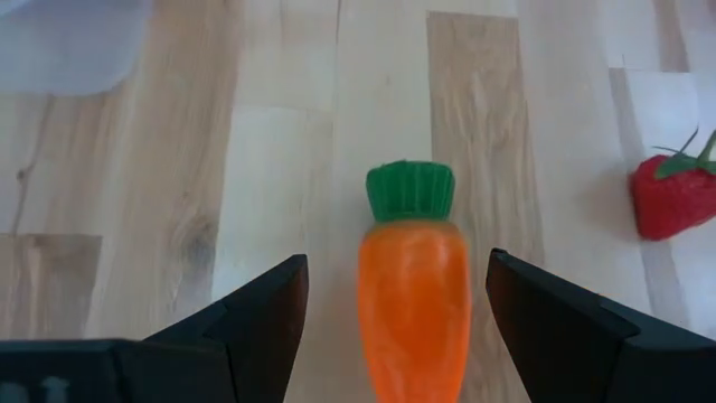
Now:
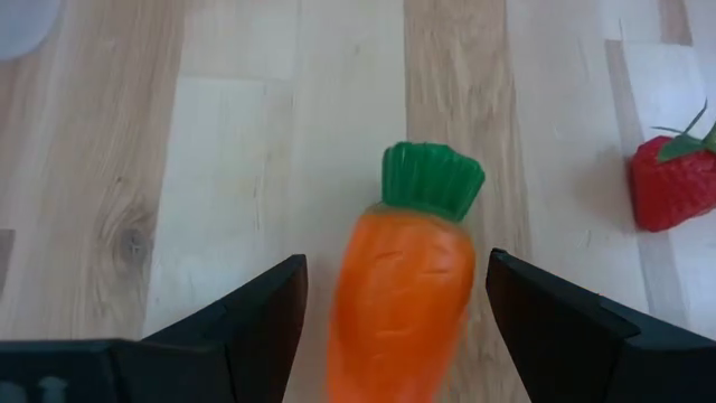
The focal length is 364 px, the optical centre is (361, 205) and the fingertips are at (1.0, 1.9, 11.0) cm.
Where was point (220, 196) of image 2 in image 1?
[271, 208]
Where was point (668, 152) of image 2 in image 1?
[665, 170]
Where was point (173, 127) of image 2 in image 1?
[231, 149]
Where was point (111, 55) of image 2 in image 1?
[178, 87]
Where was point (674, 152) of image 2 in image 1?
[670, 170]
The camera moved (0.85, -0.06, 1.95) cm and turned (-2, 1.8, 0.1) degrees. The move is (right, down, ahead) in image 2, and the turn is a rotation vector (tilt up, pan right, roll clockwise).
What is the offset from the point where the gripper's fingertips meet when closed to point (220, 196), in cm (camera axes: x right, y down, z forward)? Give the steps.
In image 1: (271, 208)
Lens distortion: small
Corrected for the turn = (271, 208) rotated by (2, -1.8, -0.1) degrees = (259, 195)
Shift in x = 259 - 220 = 39 px
Pixels from centre = 259 - 361 = -102 px
Depth = (focal length * move right - pixels from centre * move ahead) / shift = (364 * 0.85 - (-102) * 1.95) / 39 = (309.4 - (-198.9)) / 39 = 508.3 / 39 = 13.0 cm
Right of the camera = (x - centre x) * depth / focal length = (220 - 361) * 13.0 / 364 = -5.0 cm
Down from the camera = (y - centre y) * depth / focal length = (196 - 205) * 13.0 / 364 = -0.3 cm
Offset = (right, down, depth) - fingertips = (-5.0, -0.3, 13.0) - (1.0, 1.9, 11.0) = (-6.0, -2.2, 2.0) cm
Is that point where the fingertips would close? no
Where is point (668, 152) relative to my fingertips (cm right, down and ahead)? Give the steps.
In image 1: (665, 170)
Lens distortion: small
Corrected for the turn = (665, 170) rotated by (2, -1.8, -0.1) degrees = (647, 158)
Shift in x = 647 - 668 = -21 px
Pixels from centre = 647 - 361 = 286 px
Depth = (focal length * move right - pixels from centre * move ahead) / shift = (364 * 0.85 - 286 * 1.95) / (-21) = (309.4 - 557.7) / (-21) = -248.3 / (-21) = 11.8 cm
Right of the camera: about 10.1 cm
Down from the camera: about -1.8 cm
Offset = (right, down, depth) - fingertips = (10.1, -1.8, 11.8) - (1.0, 1.9, 11.0) = (9.1, -3.7, 0.8) cm
Is that point where the fingertips would close? no
